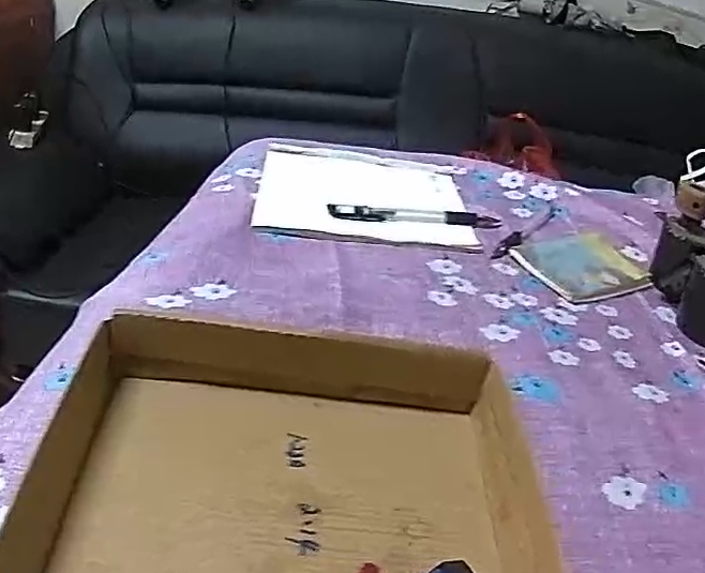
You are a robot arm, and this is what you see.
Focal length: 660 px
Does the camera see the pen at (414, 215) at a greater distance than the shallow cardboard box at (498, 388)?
yes
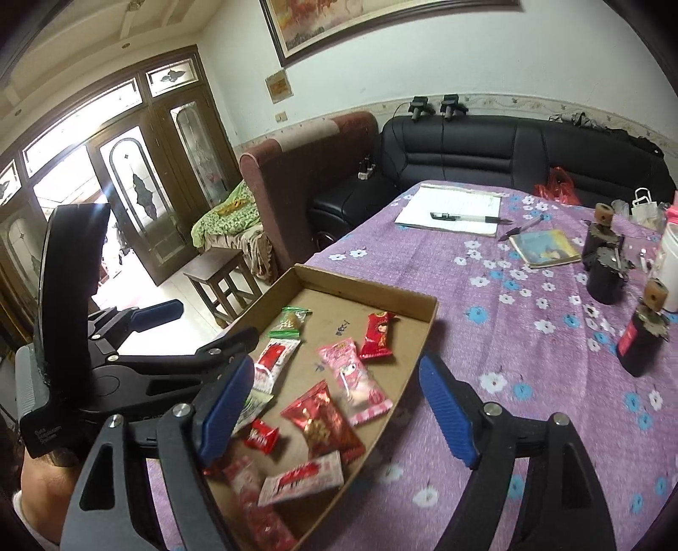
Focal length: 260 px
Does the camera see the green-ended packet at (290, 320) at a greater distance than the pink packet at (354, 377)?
yes
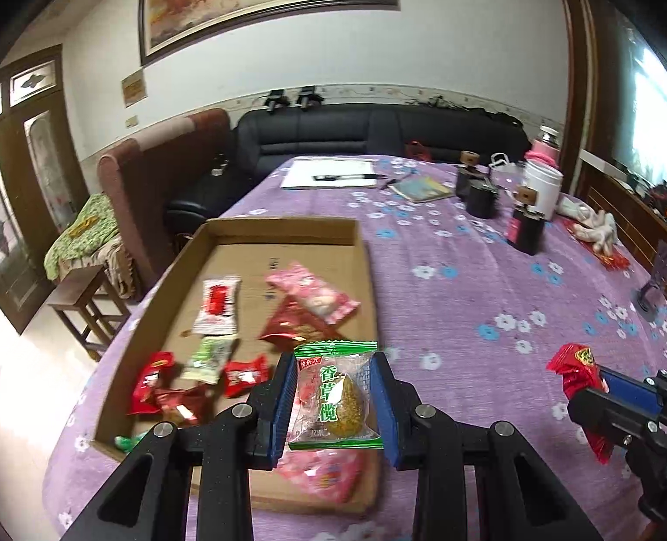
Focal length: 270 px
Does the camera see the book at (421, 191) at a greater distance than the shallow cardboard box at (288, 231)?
yes
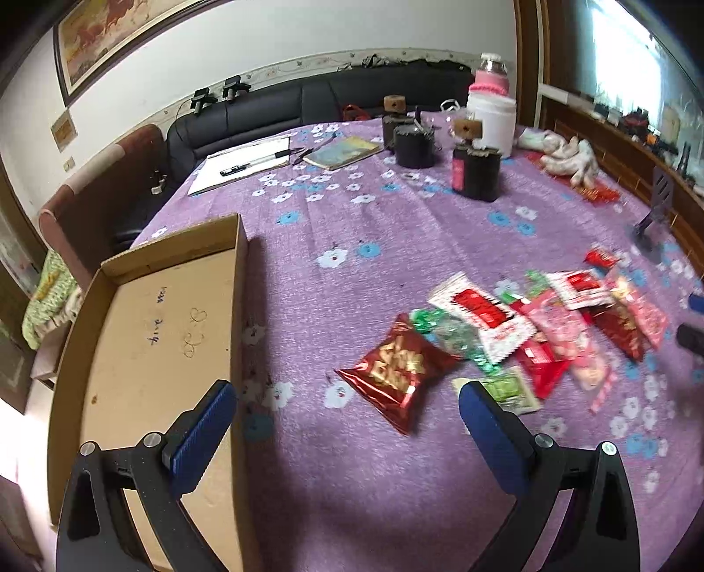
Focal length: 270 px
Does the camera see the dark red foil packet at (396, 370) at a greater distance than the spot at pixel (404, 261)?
no
